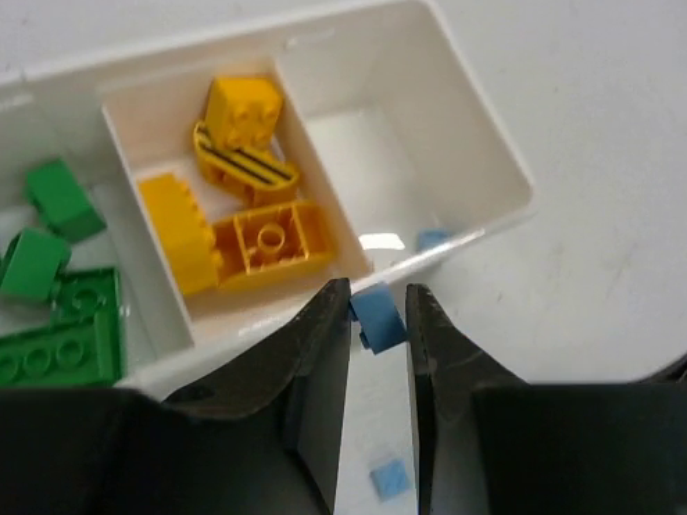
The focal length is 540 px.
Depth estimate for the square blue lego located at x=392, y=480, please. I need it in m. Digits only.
0.293
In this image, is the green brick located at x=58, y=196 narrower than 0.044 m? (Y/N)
Y
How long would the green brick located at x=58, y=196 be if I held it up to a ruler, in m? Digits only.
0.041
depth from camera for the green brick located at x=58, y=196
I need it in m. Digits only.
0.265
